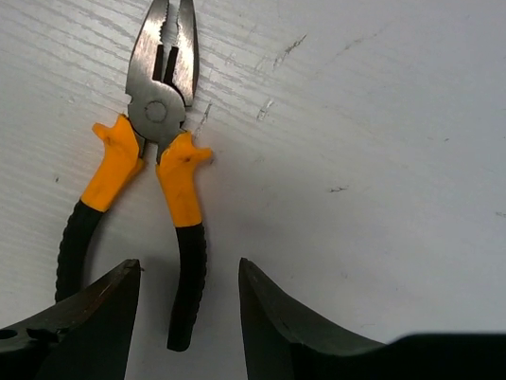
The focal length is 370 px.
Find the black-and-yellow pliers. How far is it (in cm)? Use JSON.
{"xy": [162, 95], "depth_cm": 13.7}
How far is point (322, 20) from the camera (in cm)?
14.2
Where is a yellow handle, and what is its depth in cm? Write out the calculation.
Location: (122, 163)
Edge pixels: (108, 209), (123, 115)
Size in the image = √((123 − 108)² + (209 − 115)²) = 95 px
Physical size ≈ 3.6 cm
Depth = focal length × physical size / size in the image = 370 × 3.6 / 95 = 14.0 cm
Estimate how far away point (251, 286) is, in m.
0.11
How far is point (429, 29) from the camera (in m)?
0.14
